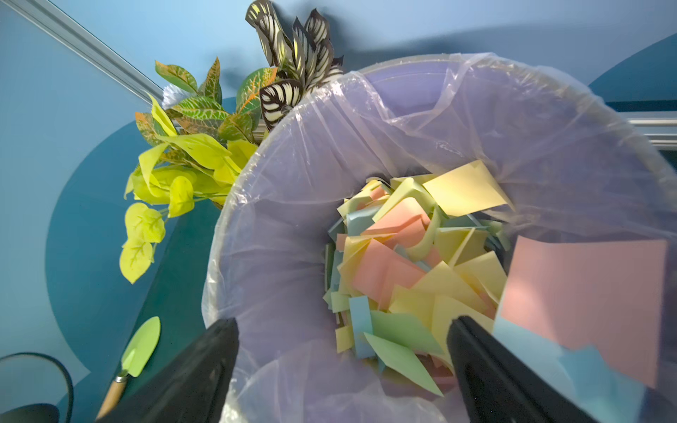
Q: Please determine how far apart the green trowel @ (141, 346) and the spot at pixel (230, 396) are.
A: 56.0cm.
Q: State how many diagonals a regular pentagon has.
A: A regular pentagon has five diagonals.
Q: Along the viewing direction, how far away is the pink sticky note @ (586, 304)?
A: 11.2cm.
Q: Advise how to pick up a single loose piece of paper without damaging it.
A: Pinch it gently by one edge.
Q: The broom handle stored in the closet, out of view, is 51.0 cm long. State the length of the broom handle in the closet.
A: 51.0 cm
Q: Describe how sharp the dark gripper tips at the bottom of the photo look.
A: The dark gripper tips are blurry and out of focus.
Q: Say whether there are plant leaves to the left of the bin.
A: Yes, there are.
